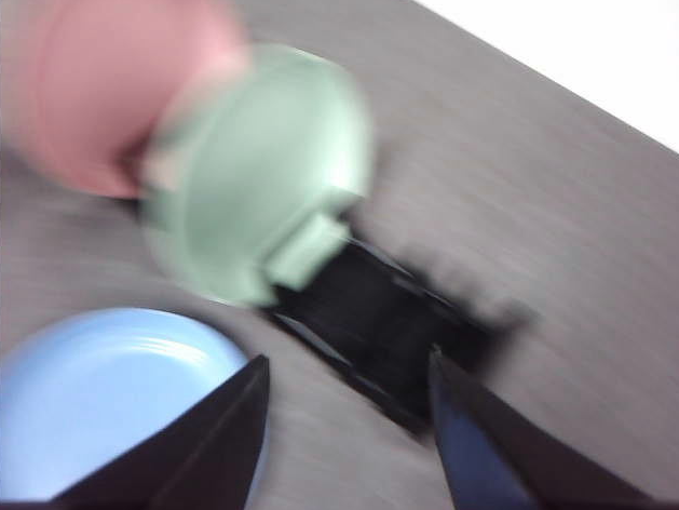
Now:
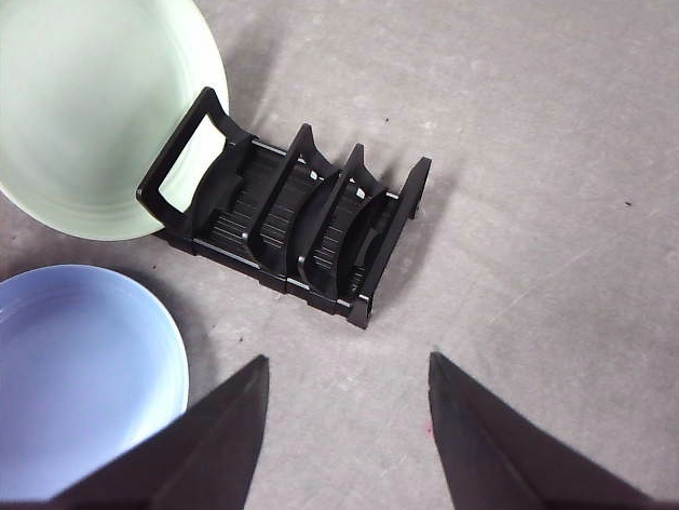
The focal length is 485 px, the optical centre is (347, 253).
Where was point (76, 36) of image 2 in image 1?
[255, 121]
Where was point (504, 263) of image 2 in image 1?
[571, 425]
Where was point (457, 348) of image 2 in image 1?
hidden
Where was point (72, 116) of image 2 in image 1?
[227, 186]
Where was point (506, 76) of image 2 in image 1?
[596, 244]
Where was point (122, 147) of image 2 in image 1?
[252, 221]
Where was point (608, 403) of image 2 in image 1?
out of view
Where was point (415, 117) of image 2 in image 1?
[507, 258]
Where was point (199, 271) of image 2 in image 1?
[279, 350]
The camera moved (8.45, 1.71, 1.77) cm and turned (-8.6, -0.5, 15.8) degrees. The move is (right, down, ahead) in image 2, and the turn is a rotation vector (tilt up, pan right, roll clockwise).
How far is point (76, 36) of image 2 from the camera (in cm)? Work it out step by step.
Match in image 1: (255, 121)
Lens distortion: small
Corrected for the turn = (255, 121) rotated by (8.6, 0.5, -15.8) degrees = (211, 72)
Shift in x = 211 − 76 = 135 px
Pixels from centre = 211 − 347 = -136 px
Depth = (focal length × move right − pixels from centre × move ahead) ÷ shift = (485 × 8.45 − (-136) × 1.77) ÷ 135 = (4098.25 − (-240.72)) ÷ 135 = 4338.97 ÷ 135 = 32.1 cm
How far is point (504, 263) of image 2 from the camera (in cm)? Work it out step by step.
Match in image 1: (571, 425)
Lens distortion: small
Corrected for the turn = (571, 425) rotated by (8.6, 0.5, -15.8) degrees = (597, 283)
Shift in x = 597 − 504 = 93 px
Pixels from centre = 597 − 347 = 250 px
Depth = (focal length × move right − pixels from centre × move ahead) ÷ shift = (485 × 8.45 − 250 × 1.77) ÷ 93 = (4098.25 − 442.5) ÷ 93 = 3655.75 ÷ 93 = 39.3 cm
